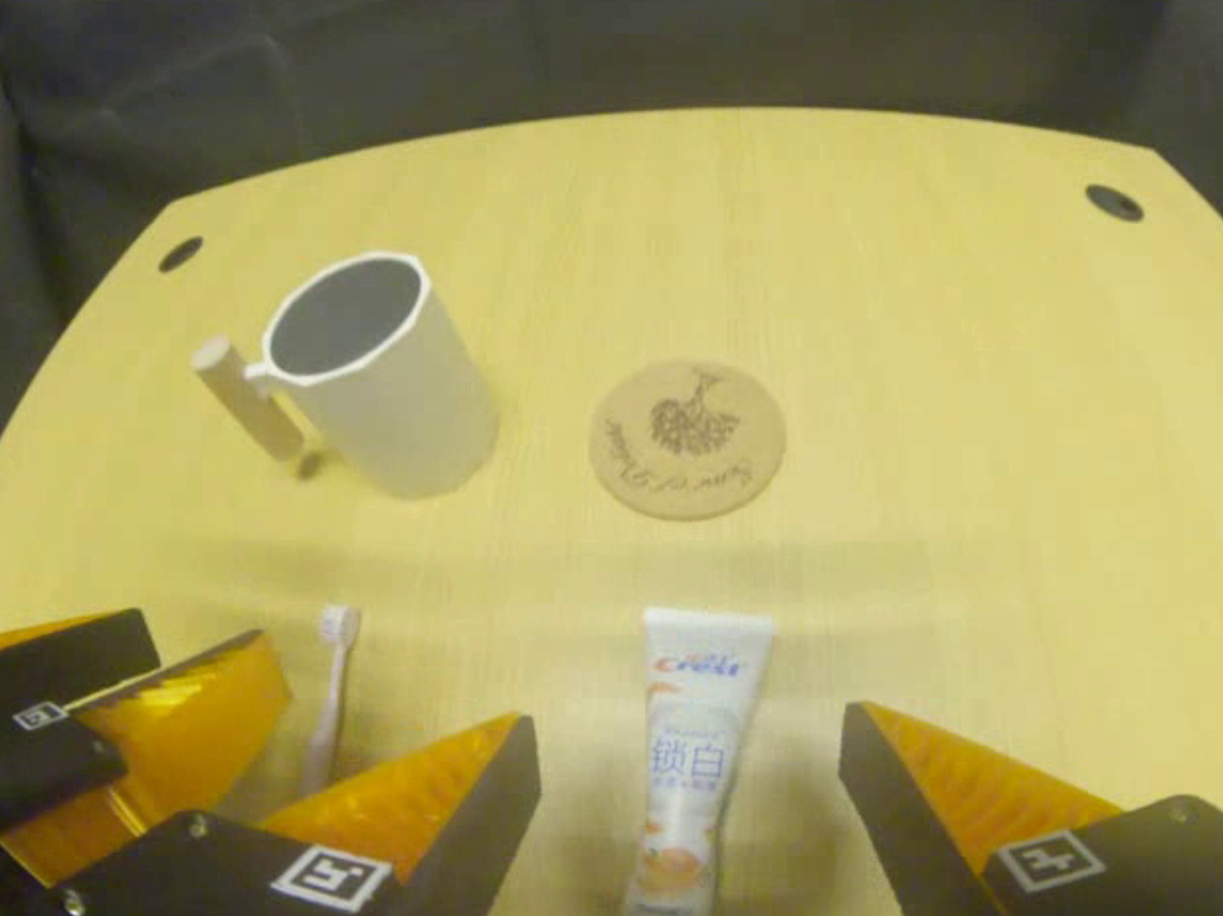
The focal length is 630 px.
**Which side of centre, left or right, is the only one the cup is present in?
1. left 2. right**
1. left

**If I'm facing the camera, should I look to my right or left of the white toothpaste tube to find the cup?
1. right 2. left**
1. right

